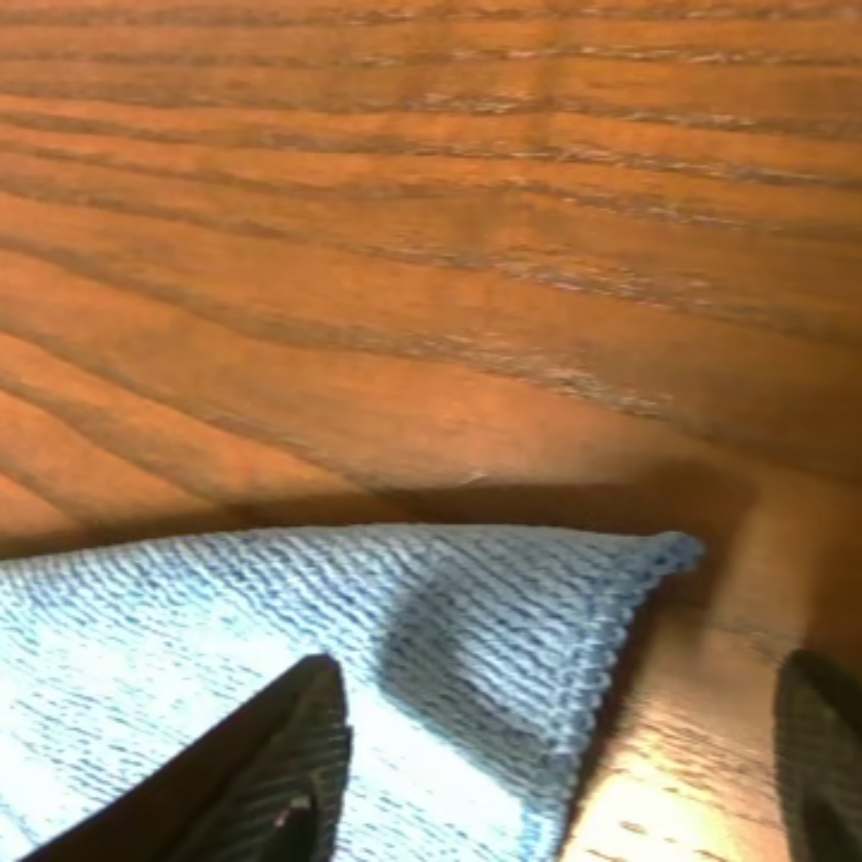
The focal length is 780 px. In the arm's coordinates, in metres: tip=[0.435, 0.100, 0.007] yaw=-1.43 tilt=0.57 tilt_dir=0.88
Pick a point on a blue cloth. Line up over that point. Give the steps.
Blue cloth: pixel (8, 683)
Going straight down, the gripper lands at: (568, 695)
Gap right in the picture ≈ -0.117 m
Gap up in the picture ≈ -0.016 m
Picture right, in the arm's axes = (cos(yaw), sin(yaw)) = (cos(-1.43), sin(-1.43)) = (0.140, -0.990)
Picture up, in the arm's axes = (-sin(yaw), cos(yaw)) = (0.990, 0.140)
Move = gap right × picture right + gap up × picture up = -0.117 × (0.140, -0.990) + (-0.016) × (0.990, 0.140) = (-0.032, 0.114) m
New position = tip + move = (0.435, 0.100) + (-0.032, 0.114) = (0.403, 0.214) m
Distance to move = √((-0.032)² + 0.114²) = 0.118 m
Lined up to begin with (within 0.02 m)? 0.118 ≥ 0.02, so no
